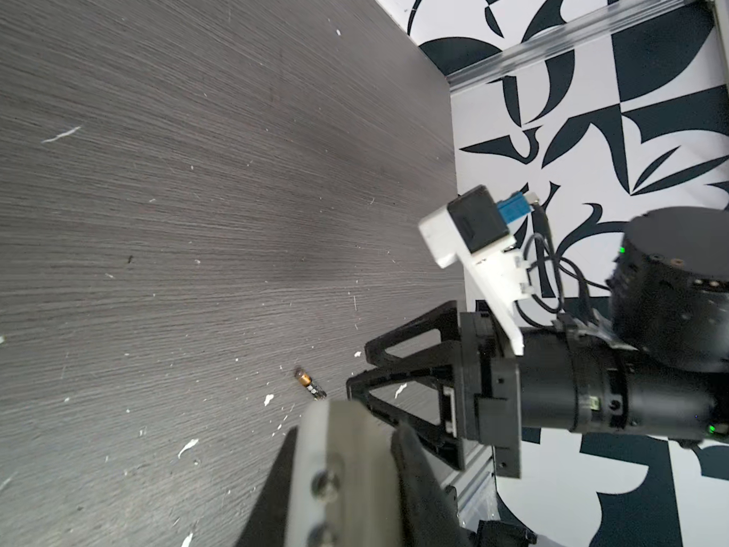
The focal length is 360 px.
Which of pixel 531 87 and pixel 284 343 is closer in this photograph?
pixel 284 343

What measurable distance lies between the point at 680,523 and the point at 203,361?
2.536 ft

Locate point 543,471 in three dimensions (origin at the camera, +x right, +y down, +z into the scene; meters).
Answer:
(0.340, 0.351, 0.732)

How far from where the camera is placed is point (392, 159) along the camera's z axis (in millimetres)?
543

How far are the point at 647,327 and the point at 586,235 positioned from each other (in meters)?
0.58

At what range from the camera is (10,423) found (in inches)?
7.37

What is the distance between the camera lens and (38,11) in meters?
0.20

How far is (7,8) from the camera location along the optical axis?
0.19 metres

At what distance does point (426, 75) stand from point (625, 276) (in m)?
0.60

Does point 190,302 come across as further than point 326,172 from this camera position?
No

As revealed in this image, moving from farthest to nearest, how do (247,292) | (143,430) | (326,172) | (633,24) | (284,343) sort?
(633,24) > (326,172) > (284,343) > (247,292) > (143,430)

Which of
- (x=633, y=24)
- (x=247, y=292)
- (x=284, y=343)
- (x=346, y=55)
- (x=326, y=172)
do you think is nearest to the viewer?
(x=247, y=292)

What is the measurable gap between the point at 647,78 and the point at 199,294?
31.38 inches

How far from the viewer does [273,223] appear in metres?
0.34

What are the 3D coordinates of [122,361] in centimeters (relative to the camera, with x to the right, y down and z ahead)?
(-15.8, 5.3, 23.1)

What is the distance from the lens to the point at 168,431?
254mm

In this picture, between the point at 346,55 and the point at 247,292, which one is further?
the point at 346,55

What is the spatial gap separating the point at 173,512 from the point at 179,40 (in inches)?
13.03

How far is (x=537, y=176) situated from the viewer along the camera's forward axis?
733mm

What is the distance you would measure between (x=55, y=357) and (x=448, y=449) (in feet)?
0.77

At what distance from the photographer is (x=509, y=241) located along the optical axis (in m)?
0.21

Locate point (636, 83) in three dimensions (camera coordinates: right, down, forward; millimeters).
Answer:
(485, -320, 644)

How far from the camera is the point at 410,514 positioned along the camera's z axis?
0.07 metres
